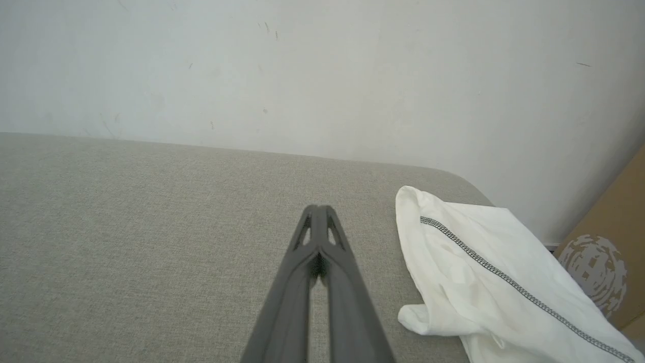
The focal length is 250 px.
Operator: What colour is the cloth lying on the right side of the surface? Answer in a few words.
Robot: White with a dark stripe
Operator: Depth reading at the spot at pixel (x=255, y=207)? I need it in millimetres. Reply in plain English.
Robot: Its depth is about 300 mm.
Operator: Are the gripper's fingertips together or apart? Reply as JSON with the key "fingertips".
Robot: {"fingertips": "together"}
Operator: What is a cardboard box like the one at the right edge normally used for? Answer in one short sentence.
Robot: It is normally used for packing, storing or shipping things.
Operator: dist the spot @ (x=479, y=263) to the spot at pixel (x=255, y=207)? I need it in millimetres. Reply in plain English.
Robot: That's roughly 244 mm.
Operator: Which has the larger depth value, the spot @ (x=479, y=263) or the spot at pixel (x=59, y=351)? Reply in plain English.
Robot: The spot @ (x=479, y=263), it's more distant.
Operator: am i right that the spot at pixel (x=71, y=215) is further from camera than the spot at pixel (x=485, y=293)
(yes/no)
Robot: yes
